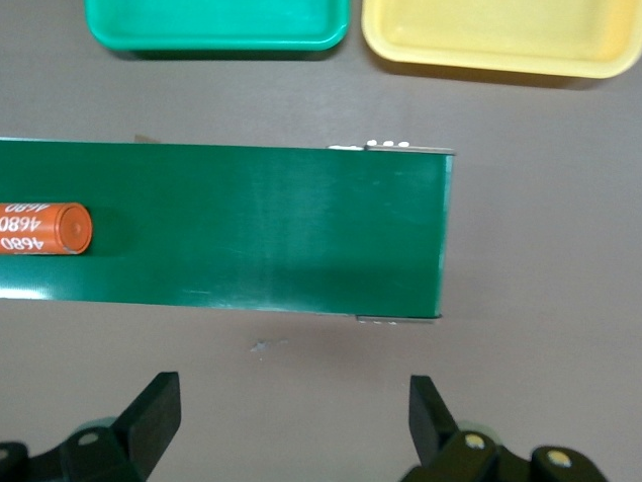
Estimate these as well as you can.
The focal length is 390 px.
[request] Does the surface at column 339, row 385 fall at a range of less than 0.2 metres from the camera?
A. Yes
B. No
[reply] B.
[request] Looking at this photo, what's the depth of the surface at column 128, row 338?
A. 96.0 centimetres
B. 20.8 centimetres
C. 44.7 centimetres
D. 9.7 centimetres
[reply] C.
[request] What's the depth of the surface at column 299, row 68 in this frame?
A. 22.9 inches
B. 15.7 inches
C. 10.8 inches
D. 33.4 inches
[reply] B.
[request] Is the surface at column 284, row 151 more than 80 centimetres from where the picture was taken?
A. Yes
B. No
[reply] B.
